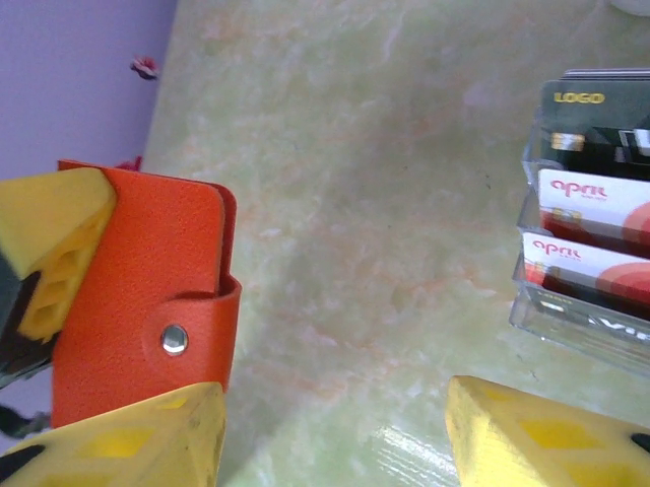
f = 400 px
In the camera view, is neither 'the gripper is right of the credit cards at (594, 254)' nor 'the credit cards at (594, 254) is left of the gripper' false?

No

Suppose a sheet of paper hides the photo's right half. Would most of the credit cards at (594, 254) be hidden?

Yes

